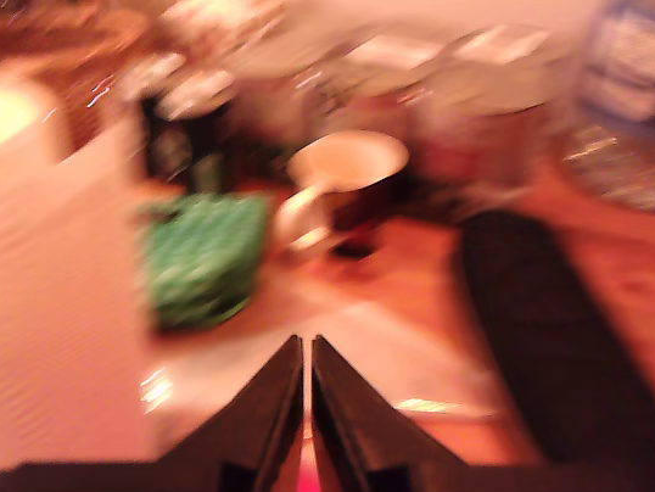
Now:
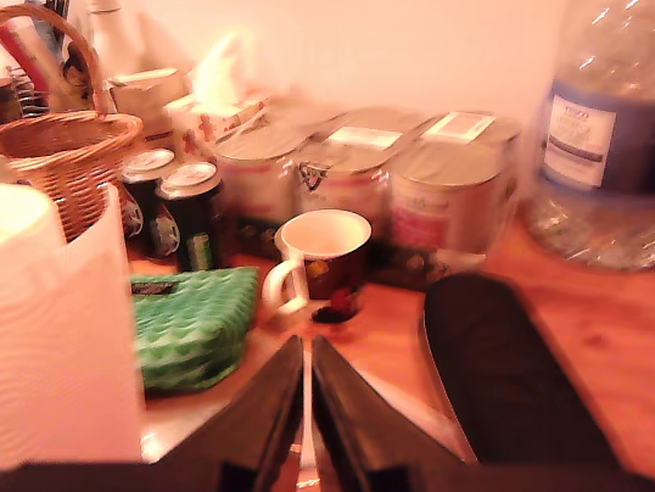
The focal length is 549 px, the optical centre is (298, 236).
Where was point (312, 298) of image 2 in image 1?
[332, 231]
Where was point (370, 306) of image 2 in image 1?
[394, 242]
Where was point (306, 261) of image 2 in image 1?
[324, 192]
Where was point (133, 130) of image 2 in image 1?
[137, 30]
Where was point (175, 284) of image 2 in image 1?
[182, 211]
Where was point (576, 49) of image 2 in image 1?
out of view
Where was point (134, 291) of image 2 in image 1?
[136, 219]
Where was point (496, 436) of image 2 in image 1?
[534, 392]
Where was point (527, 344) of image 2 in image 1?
[569, 291]
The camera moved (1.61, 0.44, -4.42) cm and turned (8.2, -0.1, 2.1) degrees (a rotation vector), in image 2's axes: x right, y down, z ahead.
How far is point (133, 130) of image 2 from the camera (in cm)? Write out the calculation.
Same point in image 1: (137, 30)
Lens distortion: small
Without the rotation = (137, 30) rotated by (-8.2, 0.1, -2.1) degrees = (139, 121)
Parallax in y = 121 - 130 = -9 px, too small to triangulate
Estimated depth ≈ 65.4 cm
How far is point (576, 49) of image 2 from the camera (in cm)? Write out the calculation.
Same point in image 1: out of view, so can't triangulate
Estimated depth ≈ 51.7 cm
